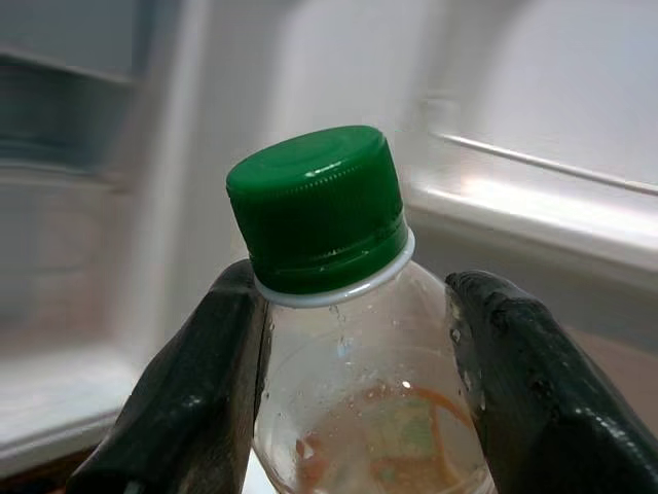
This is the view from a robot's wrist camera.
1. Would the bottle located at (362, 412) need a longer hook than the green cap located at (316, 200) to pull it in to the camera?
yes
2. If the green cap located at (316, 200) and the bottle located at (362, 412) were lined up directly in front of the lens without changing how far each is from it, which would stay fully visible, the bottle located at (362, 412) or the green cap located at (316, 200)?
the green cap
